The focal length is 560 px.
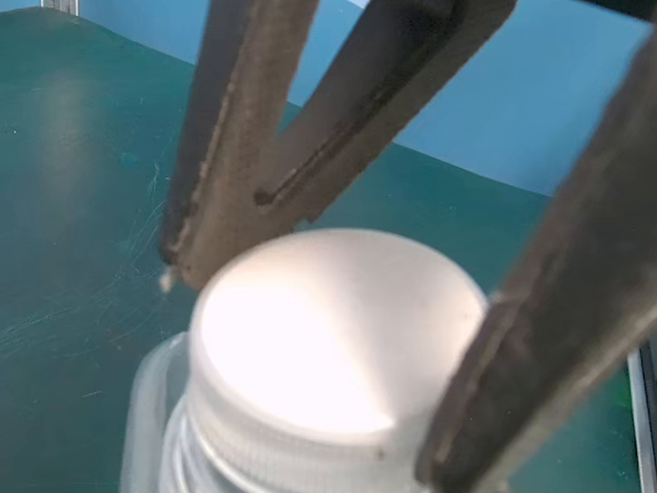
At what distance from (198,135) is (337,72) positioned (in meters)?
0.04

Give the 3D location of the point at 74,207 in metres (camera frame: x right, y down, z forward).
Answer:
(-0.168, -0.023, 0.358)

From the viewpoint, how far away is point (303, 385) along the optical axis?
2.79 inches

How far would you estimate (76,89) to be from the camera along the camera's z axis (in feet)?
1.61

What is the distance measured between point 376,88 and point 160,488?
0.07 metres

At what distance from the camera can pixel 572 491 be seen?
0.29 metres

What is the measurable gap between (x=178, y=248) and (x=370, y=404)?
36mm

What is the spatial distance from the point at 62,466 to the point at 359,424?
0.668 feet

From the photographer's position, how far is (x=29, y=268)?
0.997 feet

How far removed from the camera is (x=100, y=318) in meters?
0.29

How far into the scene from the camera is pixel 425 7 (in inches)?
3.84

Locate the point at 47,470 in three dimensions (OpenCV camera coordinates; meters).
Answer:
(-0.116, 0.086, 0.220)

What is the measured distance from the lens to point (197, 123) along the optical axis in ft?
0.25

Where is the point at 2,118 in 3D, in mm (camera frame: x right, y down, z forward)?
(-256, -93, 423)

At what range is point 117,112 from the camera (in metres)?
0.48

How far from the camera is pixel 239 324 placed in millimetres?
77
